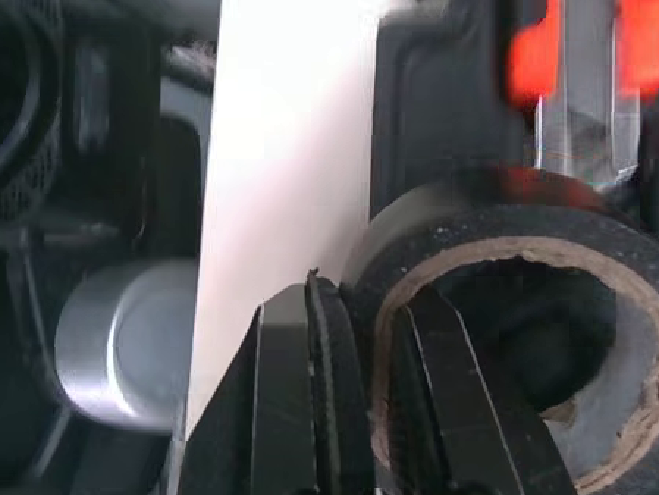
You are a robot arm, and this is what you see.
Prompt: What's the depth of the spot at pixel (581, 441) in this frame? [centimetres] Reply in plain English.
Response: The spot at pixel (581, 441) sits 9.2 centimetres from the camera.

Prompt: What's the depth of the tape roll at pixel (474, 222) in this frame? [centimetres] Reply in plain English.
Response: The tape roll at pixel (474, 222) sits 7.8 centimetres from the camera.

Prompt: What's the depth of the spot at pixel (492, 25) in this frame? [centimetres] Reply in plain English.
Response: The spot at pixel (492, 25) sits 11.2 centimetres from the camera.

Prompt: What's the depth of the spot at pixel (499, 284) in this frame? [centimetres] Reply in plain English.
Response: The spot at pixel (499, 284) sits 9.4 centimetres from the camera.

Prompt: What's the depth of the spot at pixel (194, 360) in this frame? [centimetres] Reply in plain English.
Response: The spot at pixel (194, 360) sits 14.2 centimetres from the camera.

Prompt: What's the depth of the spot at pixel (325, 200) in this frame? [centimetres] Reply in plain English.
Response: The spot at pixel (325, 200) sits 13.6 centimetres from the camera.

